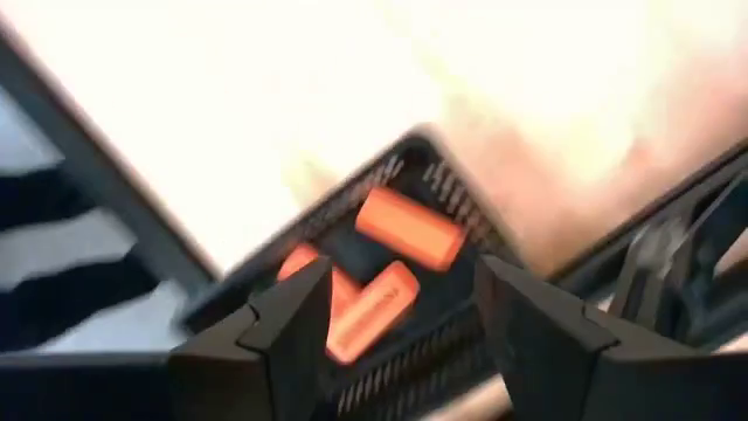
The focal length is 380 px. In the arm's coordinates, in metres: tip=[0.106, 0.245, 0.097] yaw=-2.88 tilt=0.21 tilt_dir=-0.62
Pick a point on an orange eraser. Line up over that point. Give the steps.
Orange eraser: at (395, 221)
Going straight down, the gripper lands at: (415, 216)
Offset right in the image ≈ -0.010 m
Offset up in the image ≈ -0.003 m
Image right, in the arm's axes = (cos(yaw), sin(yaw)) = (cos(-2.88), sin(-2.88)) = (-0.966, -0.259)
Image up, in the arm's axes = (-sin(yaw), cos(yaw)) = (0.259, -0.966)
Move = offset right * image right + offset up * image up = -0.010 * (-0.966, -0.259) + (-0.003) * (0.259, -0.966) = (0.009, 0.005) m
New position = tip + move = (0.106, 0.245) + (0.009, 0.005) = (0.115, 0.250) m
Length of the move = sqrt(0.009^2 + 0.005^2) = 0.010 m
Lined up already (within 0.02 m)? 0.010 < 0.02, so yes
